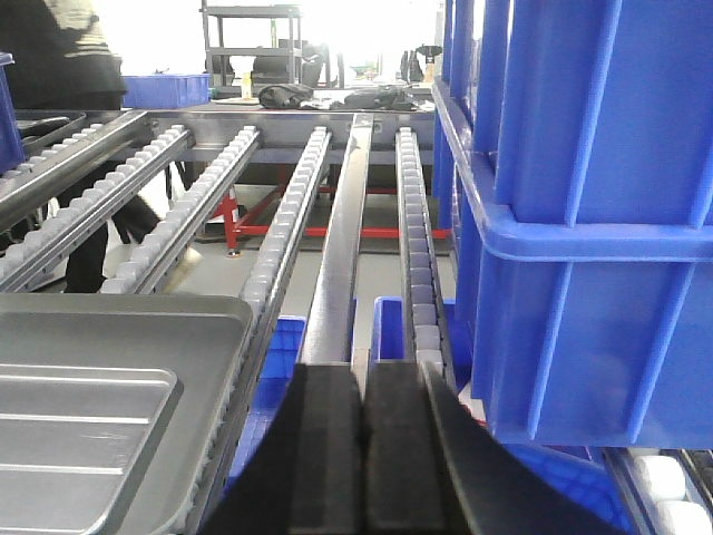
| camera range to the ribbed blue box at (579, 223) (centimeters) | 30 |
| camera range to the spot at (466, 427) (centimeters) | 9 |
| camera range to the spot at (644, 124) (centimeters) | 28 |
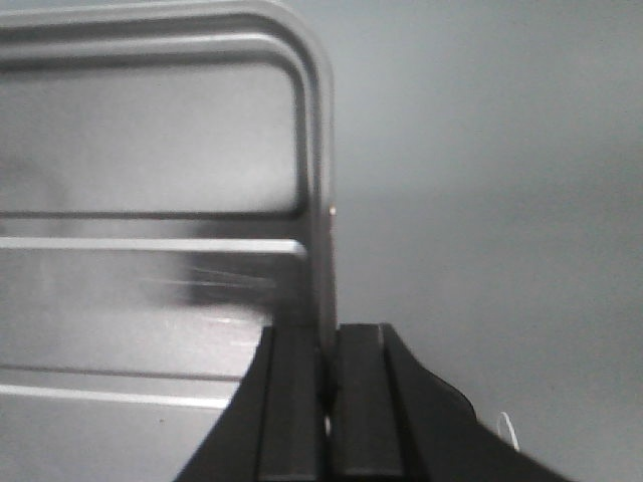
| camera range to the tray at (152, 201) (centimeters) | 14 |
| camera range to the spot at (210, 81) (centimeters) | 13 |
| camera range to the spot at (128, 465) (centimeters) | 16 |
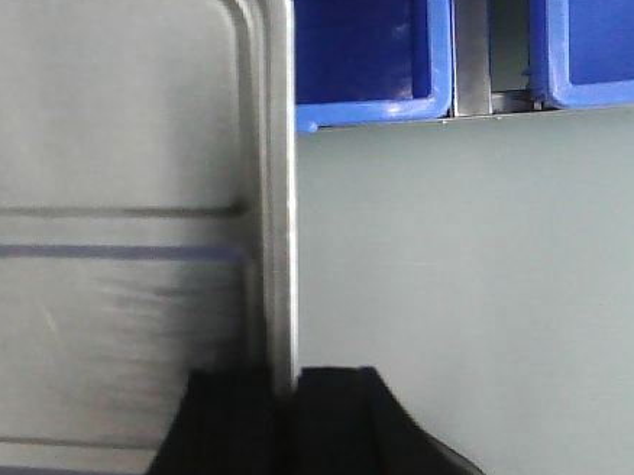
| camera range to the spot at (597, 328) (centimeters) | 94 |
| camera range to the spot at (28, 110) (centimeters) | 12 |
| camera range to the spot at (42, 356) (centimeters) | 13 |
